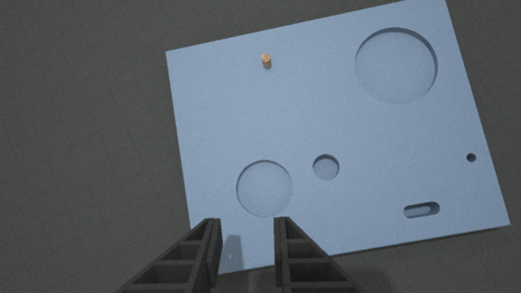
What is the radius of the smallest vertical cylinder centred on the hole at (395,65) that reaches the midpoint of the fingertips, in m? Approx. 0.110 m
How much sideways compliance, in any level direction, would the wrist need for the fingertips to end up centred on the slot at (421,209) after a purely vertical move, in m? Approx. 0.082 m
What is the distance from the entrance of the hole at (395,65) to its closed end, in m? Approx. 0.004 m
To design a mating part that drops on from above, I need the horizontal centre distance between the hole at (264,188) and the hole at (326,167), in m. Approx. 0.034 m
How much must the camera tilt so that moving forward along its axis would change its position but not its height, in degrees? Approx. 80°
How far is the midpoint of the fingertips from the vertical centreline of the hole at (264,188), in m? Approx. 0.018 m
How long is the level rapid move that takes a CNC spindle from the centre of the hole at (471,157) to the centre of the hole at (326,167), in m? Approx. 0.071 m
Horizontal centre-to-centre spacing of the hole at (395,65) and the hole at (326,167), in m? Approx. 0.065 m
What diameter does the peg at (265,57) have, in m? Approx. 0.005 m
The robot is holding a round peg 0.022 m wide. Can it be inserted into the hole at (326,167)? Nope
